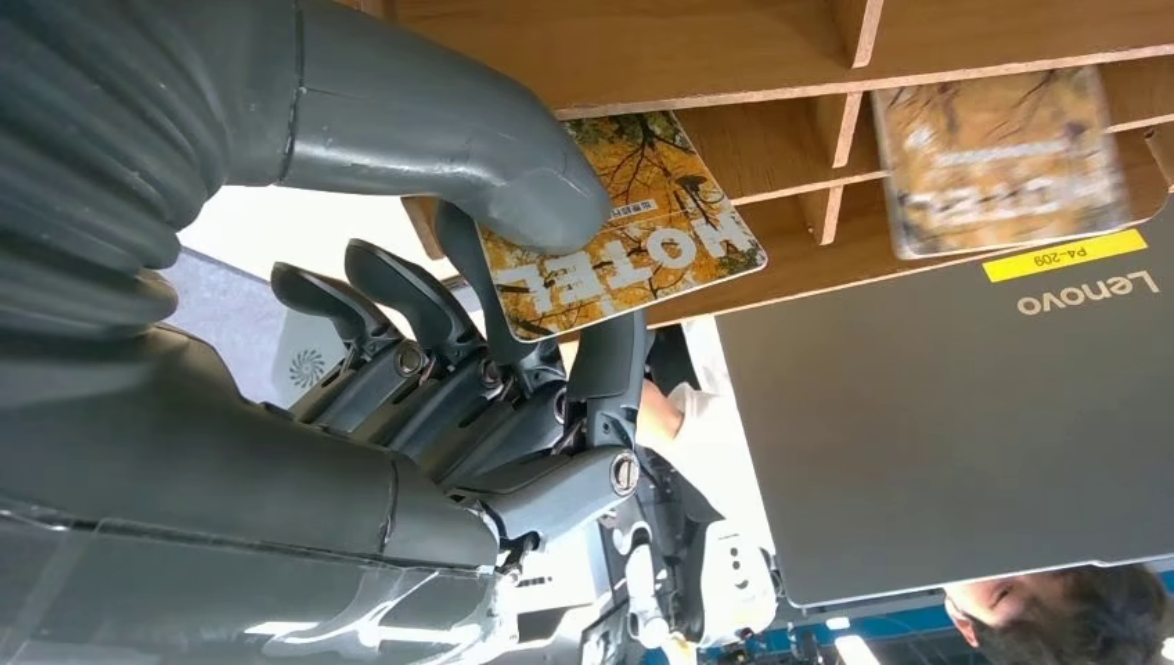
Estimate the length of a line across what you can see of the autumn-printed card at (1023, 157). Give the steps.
Real size ~ 4.4 cm
Opposite edges: (892, 175), (1113, 146)
Apparent size = sqrt((1113 - 892)**2 + (175 - 146)**2) = 223 px
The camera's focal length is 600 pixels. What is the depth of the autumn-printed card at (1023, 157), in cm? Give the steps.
Distance = focal length * real size / apparent size = 600 * 4.4 / 223 = 11.8 cm
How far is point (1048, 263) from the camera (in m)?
0.261
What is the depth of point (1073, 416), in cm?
23.4
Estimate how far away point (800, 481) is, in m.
0.251
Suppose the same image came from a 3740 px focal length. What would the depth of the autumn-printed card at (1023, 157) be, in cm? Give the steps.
Distance = focal length * real size / apparent size = 3740 * 4.4 / 223 = 73.8 cm
